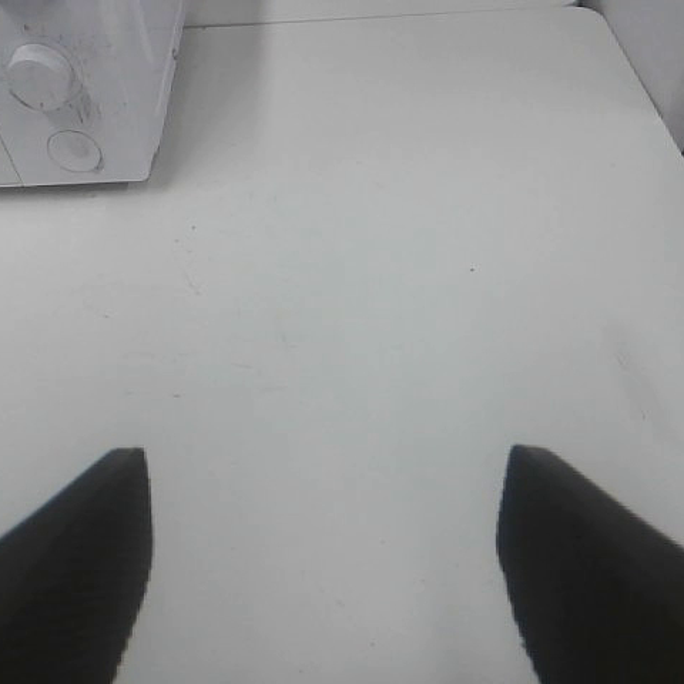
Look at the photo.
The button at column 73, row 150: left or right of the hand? left
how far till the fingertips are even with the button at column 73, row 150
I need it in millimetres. ~411 mm
